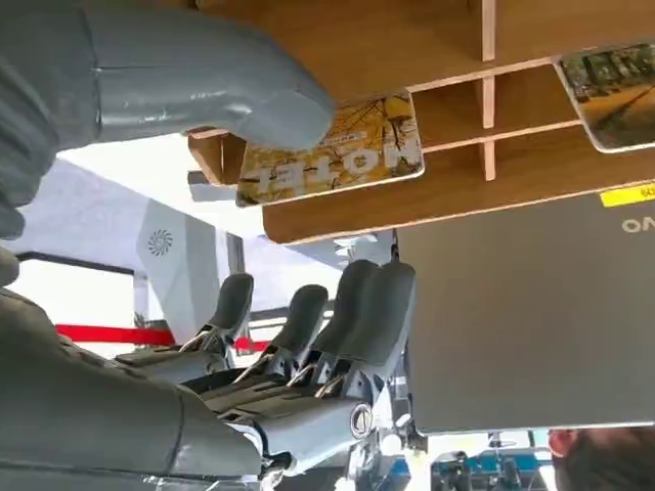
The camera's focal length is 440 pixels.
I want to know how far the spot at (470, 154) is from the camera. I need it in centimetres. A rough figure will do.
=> approximately 19 cm
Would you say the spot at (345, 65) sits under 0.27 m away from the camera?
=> yes
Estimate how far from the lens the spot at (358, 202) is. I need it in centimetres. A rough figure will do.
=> approximately 19 cm
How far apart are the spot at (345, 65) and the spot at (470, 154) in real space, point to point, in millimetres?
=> approximately 69 mm
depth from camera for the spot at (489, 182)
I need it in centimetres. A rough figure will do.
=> approximately 18 cm
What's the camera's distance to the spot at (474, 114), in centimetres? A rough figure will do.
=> approximately 16 cm
